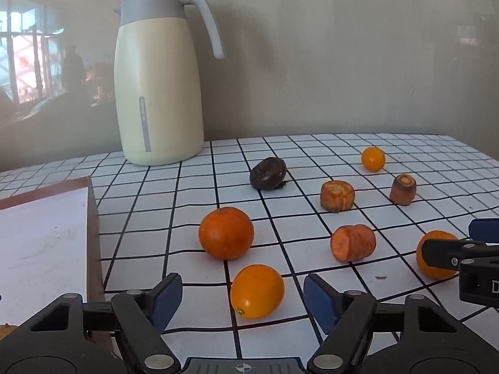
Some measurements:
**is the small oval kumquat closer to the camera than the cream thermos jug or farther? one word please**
Closer

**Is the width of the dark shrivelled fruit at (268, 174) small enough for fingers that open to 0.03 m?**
No

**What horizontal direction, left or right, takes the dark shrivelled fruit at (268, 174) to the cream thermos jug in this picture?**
Left

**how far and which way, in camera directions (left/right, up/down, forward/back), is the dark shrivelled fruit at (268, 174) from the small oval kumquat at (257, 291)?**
Right 0.019 m, up 0.085 m and forward 0.150 m

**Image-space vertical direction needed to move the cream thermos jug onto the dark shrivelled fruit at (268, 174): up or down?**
Down

